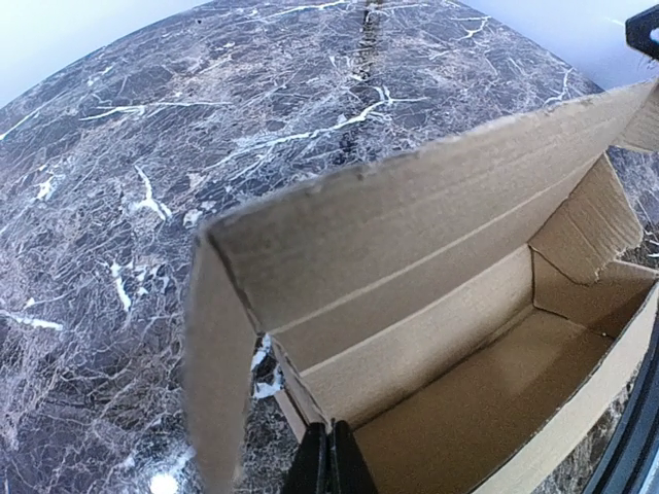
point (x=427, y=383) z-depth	18.8 centimeters.
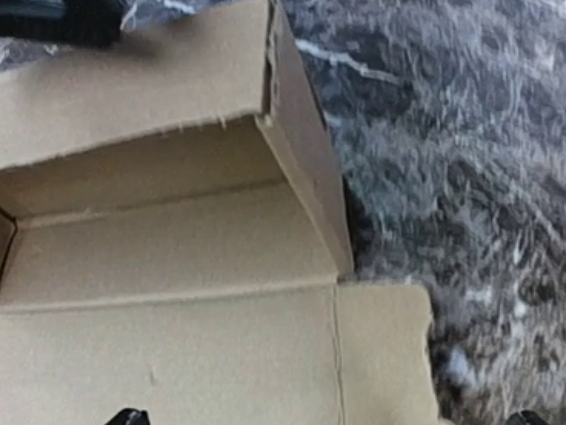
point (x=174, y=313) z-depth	21.2 centimeters.
